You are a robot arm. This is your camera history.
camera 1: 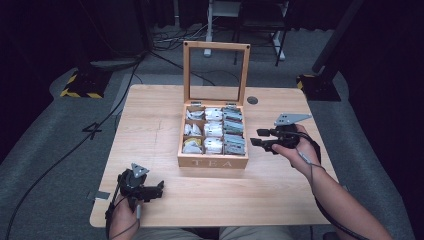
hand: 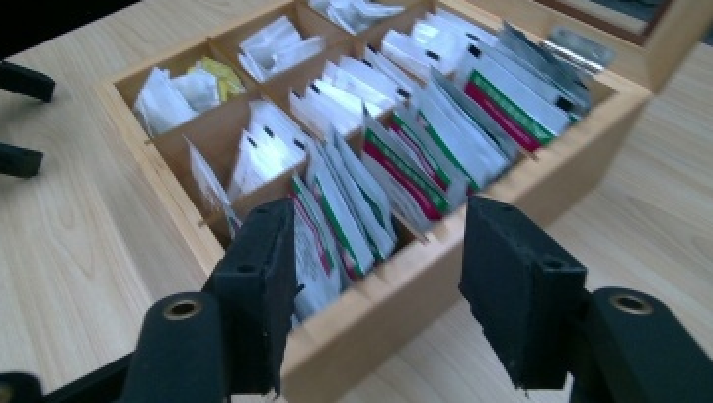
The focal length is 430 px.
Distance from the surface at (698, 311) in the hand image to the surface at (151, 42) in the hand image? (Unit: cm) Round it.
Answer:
about 49 centimetres
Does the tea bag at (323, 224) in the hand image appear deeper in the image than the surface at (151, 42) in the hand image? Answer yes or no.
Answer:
no
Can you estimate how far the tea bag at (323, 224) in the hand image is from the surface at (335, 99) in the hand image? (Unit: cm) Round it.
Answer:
about 9 centimetres
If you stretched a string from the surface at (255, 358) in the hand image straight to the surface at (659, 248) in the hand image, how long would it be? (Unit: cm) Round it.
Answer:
about 26 centimetres
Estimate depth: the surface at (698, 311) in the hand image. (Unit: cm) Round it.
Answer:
about 23 centimetres
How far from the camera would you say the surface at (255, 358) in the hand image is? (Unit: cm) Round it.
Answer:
about 7 centimetres
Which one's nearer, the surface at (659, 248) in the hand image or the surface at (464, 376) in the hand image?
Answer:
the surface at (464, 376) in the hand image
